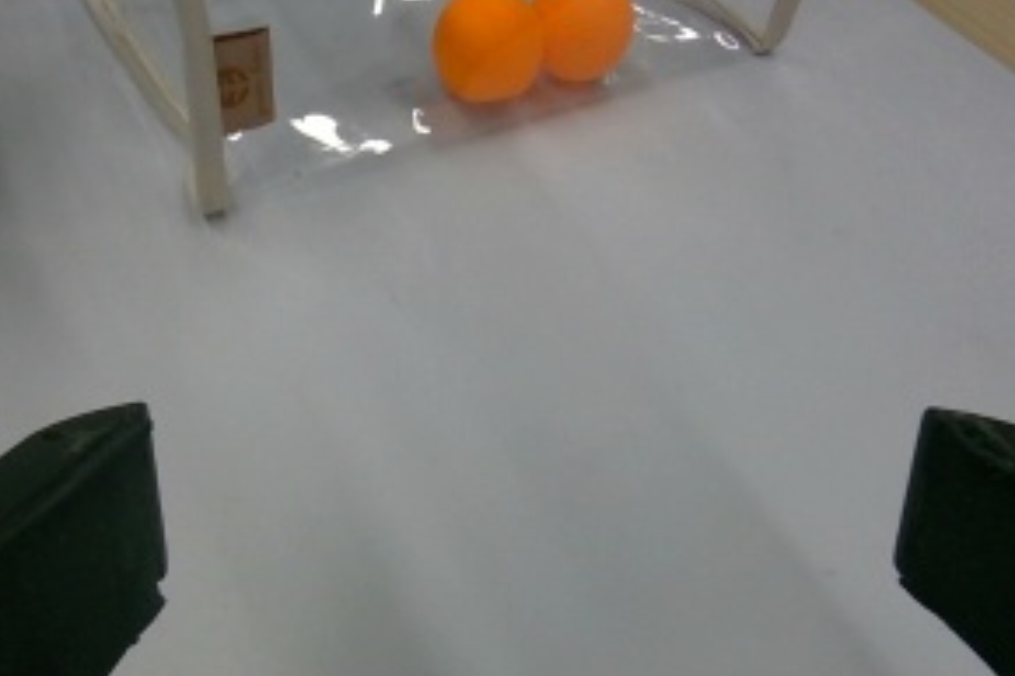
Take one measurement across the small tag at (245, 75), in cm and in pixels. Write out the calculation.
True size ~ 2.9 cm
Endpoints: (241, 33), (250, 127)
Size in pixels = sqrt((250 - 241)**2 + (127 - 33)**2) = 94 px
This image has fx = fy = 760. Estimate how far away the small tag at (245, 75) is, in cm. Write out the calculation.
Depth = focal length * true size / size in pixels = 760 * 2.9 / 94 = 23.4 cm
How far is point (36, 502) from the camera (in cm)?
6.4
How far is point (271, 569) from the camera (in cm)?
19.3
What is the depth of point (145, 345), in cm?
22.5
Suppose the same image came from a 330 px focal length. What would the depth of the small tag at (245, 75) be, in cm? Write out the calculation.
Depth = focal length * true size / size in pixels = 330 * 2.9 / 94 = 10.2 cm
